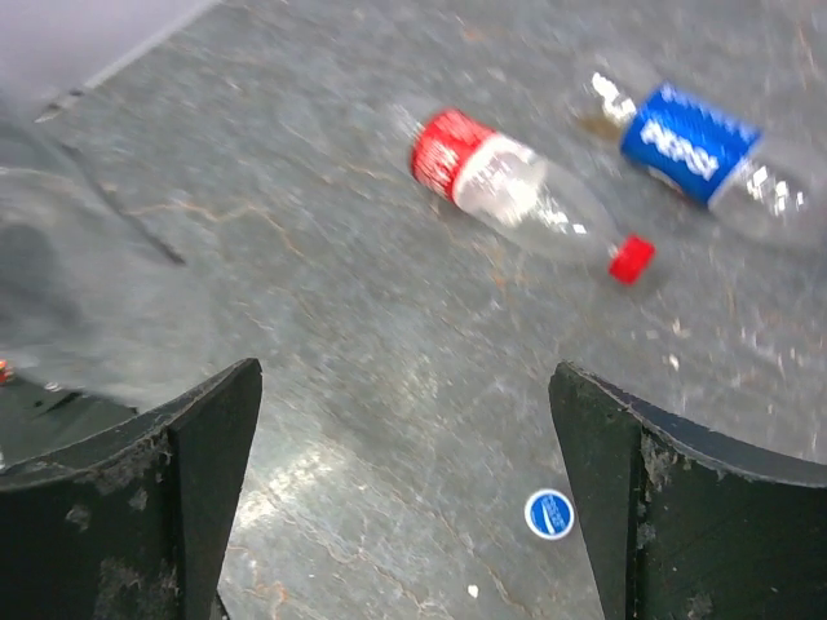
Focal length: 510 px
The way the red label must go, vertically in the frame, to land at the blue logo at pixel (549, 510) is down.
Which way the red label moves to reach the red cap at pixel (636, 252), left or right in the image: right.
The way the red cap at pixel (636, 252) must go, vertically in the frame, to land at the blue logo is down.
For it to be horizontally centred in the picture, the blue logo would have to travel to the left.
